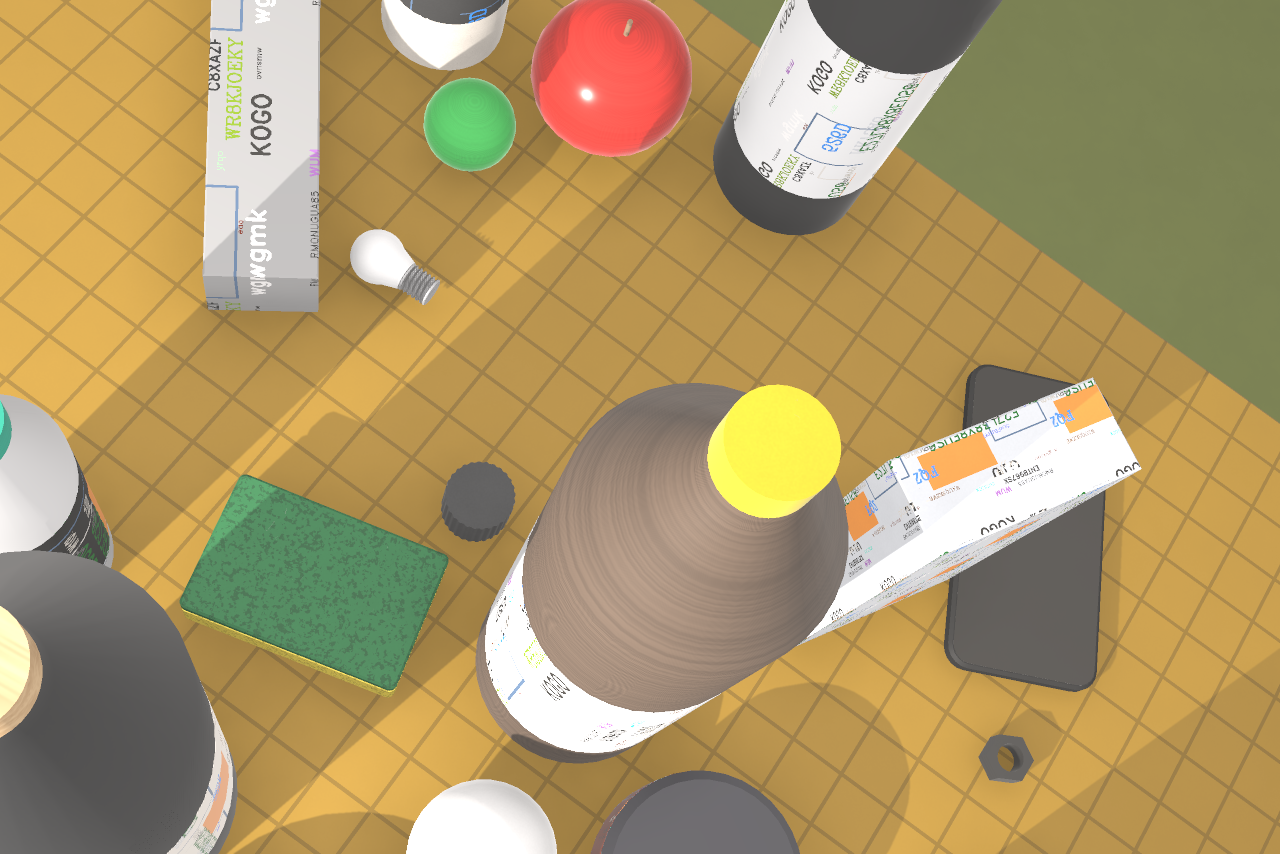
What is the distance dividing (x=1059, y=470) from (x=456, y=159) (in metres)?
0.32

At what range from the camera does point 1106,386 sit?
759 millimetres

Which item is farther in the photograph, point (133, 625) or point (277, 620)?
point (277, 620)

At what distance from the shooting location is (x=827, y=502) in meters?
0.42

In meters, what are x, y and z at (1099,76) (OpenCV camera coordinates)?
(0.518, -0.395, 1.717)

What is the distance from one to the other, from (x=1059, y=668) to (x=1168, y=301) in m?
1.04

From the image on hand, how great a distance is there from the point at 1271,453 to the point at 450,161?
43.2 centimetres

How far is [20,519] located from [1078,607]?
46.0cm

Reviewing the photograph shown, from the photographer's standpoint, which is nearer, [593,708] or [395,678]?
[593,708]

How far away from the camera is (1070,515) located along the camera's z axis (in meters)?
0.72

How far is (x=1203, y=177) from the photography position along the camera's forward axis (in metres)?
1.70

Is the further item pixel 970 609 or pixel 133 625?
pixel 970 609

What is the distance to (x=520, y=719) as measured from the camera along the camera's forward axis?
23.71 inches

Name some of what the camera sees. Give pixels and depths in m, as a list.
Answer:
- sponge [314, 585]: 0.623 m
- nut [1017, 752]: 0.682 m

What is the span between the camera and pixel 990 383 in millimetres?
737

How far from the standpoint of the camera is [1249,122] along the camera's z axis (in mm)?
1739

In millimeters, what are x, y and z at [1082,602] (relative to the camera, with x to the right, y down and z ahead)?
(206, 82, 710)

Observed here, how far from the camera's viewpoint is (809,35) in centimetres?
61.9
